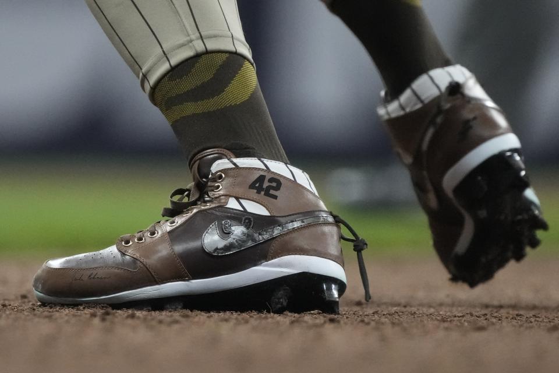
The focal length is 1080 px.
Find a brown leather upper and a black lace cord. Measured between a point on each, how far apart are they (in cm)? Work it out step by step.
Brown leather upper: at (190, 249), depth: about 105.1 cm
Black lace cord: at (358, 250), depth: about 112.4 cm
Difference across the image: about 17.0 cm
Depth difference = 112.4 - 105.1 = 7.3 cm
Straight-line distance = sqrt(difference across the image^2 + depth difference^2) = sqrt(17.0^2 + 7.3^2) = 18.5 cm
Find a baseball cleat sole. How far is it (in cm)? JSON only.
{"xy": [240, 290], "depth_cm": 105.2}
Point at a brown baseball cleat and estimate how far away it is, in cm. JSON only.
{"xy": [217, 247], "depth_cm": 105.0}
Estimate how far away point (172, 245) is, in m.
1.058
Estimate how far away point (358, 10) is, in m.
1.100
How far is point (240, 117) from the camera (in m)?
1.097
